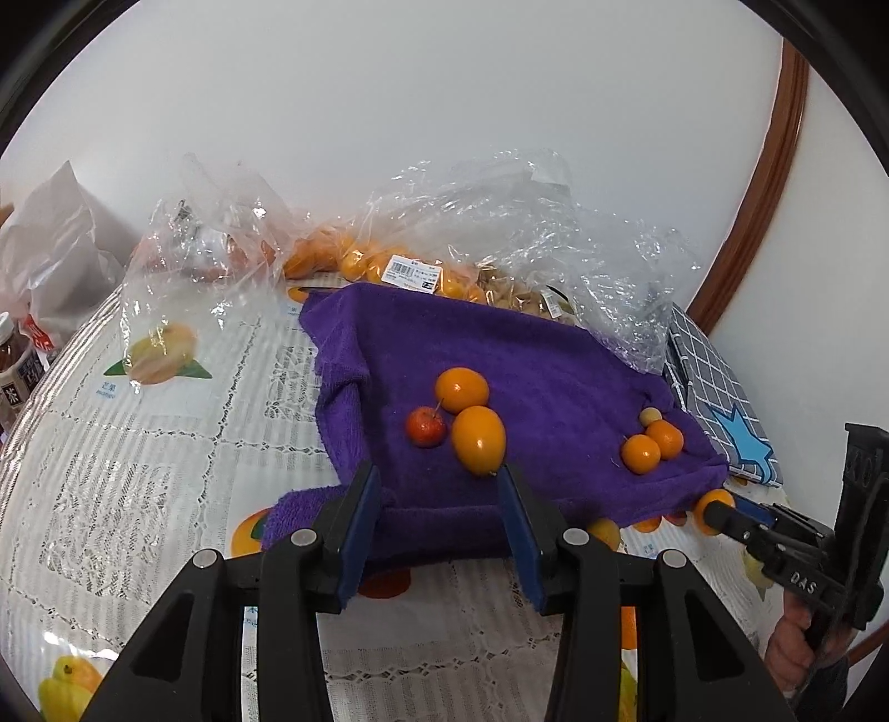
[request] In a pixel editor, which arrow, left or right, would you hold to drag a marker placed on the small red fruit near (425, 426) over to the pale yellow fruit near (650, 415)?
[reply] right
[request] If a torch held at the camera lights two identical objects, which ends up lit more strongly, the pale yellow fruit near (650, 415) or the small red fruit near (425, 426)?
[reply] the small red fruit
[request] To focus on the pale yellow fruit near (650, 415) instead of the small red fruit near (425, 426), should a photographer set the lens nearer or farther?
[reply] farther
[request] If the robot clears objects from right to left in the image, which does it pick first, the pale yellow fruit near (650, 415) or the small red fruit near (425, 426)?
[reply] the pale yellow fruit
